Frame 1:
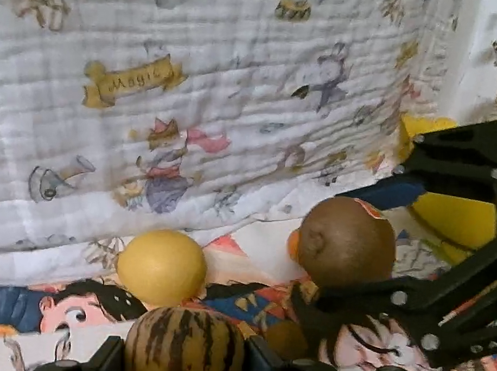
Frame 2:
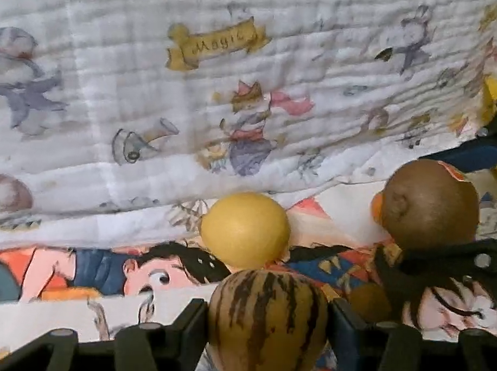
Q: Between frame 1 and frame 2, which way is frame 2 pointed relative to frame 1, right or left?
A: Left
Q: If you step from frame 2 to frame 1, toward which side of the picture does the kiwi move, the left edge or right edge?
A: Left edge
